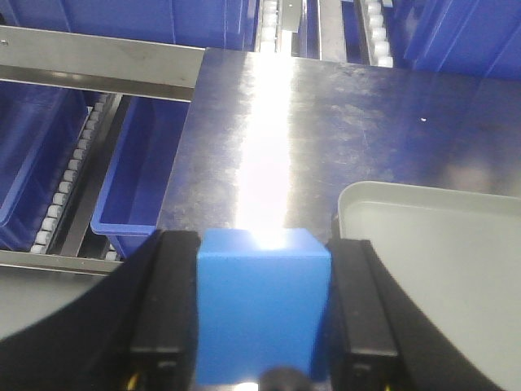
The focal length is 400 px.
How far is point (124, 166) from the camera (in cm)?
87.0
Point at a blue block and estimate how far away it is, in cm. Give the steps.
Position in the image: (263, 284)
Endpoints: (262, 370), (264, 234)
Size in the image = √((264 - 262)² + (370 - 234)²) = 136 px
Physical size ≈ 3.5 cm
Depth = focal length · physical size / size in the image = 400 · 3.5 / 136 = 10.3 cm
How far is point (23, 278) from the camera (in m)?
1.02
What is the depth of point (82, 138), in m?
1.05
